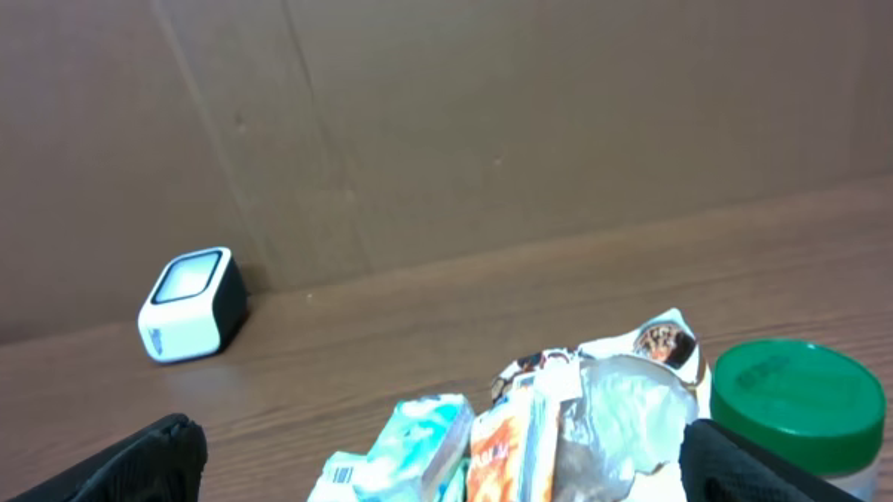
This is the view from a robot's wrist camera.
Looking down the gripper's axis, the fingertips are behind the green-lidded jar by 0.078 metres.
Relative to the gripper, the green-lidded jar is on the right.
